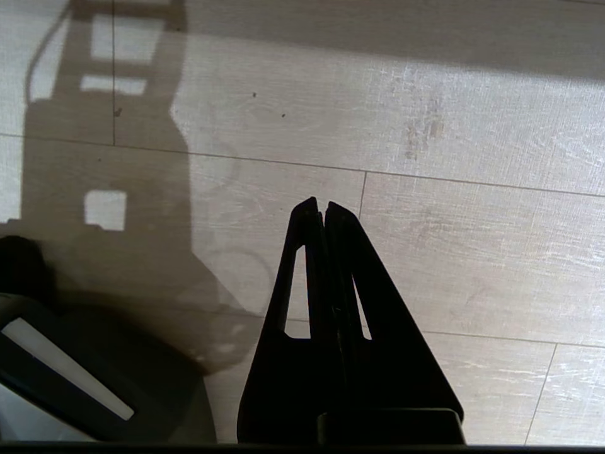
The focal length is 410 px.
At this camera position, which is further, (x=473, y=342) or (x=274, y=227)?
(x=473, y=342)

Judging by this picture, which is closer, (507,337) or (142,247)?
(142,247)

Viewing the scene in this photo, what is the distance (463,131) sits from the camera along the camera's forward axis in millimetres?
455

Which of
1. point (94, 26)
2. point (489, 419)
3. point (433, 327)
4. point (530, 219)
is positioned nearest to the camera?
point (94, 26)

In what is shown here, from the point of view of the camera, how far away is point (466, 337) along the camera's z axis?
0.529 m

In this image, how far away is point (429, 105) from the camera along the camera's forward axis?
447mm

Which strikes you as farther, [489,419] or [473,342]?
[489,419]

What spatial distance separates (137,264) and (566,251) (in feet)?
1.723

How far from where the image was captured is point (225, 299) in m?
0.507

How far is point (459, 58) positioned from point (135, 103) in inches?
13.94

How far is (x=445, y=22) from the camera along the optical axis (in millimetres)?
425

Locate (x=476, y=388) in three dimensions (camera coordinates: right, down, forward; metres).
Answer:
(0.236, 0.219, 0.554)

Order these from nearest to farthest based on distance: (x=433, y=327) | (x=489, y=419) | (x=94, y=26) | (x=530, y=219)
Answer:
(x=94, y=26) → (x=530, y=219) → (x=433, y=327) → (x=489, y=419)

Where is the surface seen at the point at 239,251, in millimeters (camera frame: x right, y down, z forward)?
(-78, 30, 490)

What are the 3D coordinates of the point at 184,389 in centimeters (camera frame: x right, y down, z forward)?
(-14.2, 19.4, 47.8)

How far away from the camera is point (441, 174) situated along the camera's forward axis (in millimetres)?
468

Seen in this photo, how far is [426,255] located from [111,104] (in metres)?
0.403

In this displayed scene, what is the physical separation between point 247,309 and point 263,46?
30.9cm

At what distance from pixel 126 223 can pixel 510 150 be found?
0.453 meters

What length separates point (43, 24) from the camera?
413mm

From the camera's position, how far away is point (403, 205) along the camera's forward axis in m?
0.477

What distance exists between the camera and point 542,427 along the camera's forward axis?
57.9cm

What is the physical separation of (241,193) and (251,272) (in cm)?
9.8
